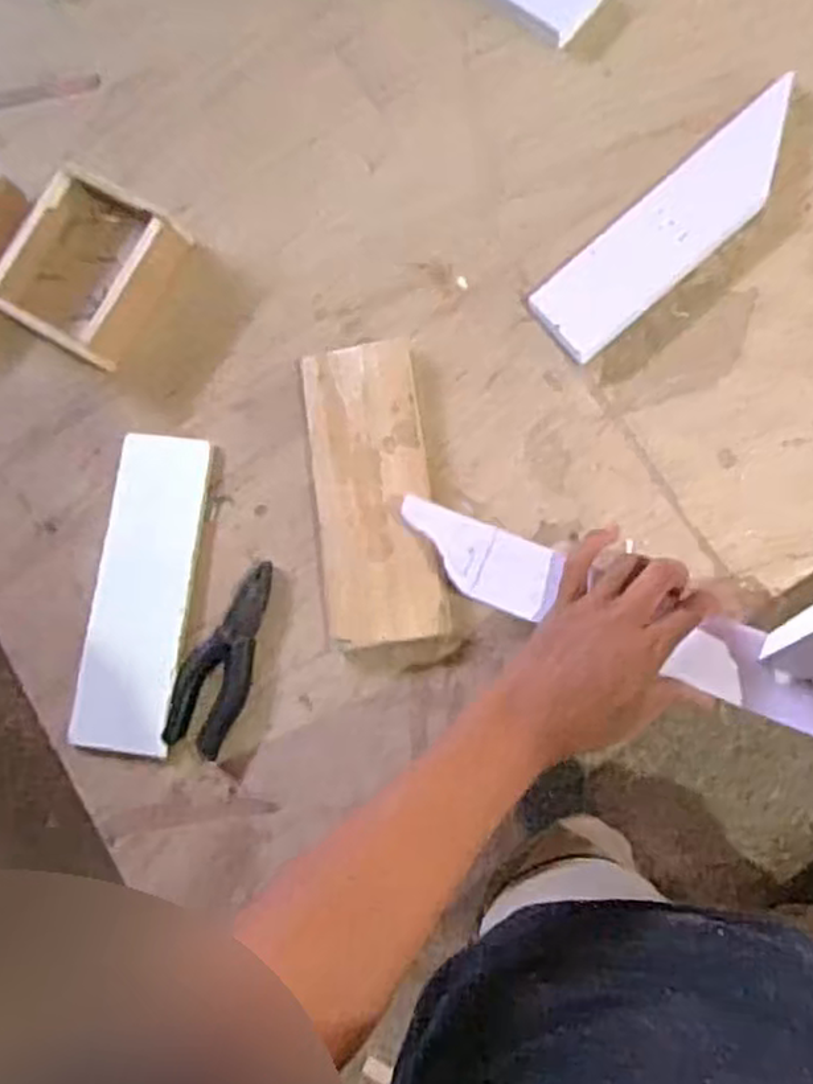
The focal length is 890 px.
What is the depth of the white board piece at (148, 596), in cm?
67.9
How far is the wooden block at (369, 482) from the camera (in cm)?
65.6
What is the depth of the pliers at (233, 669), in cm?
66.4
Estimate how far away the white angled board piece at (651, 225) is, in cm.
66.0
